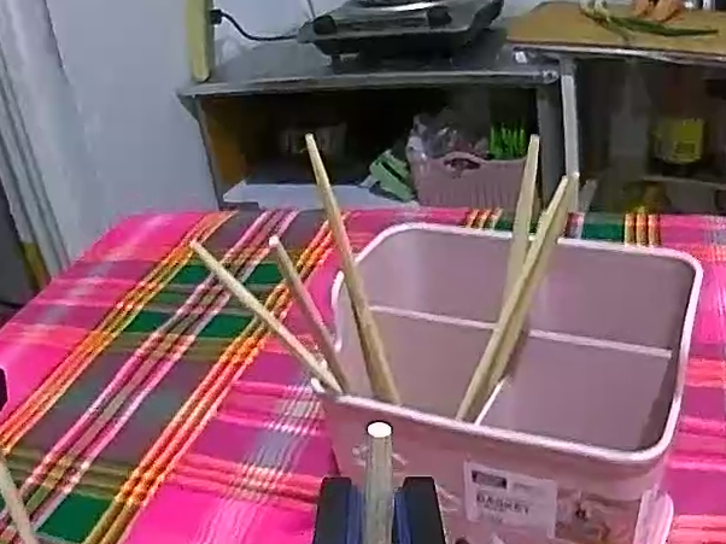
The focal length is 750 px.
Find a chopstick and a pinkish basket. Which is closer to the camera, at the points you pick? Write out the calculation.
Chopstick: pixel (337, 384), depth: about 30.7 cm
Pinkish basket: pixel (444, 182), depth: about 132.6 cm
Depths: 30.7 < 132.6
Answer: chopstick
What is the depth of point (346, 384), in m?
0.31
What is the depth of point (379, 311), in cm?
32.7
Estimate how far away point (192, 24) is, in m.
1.37
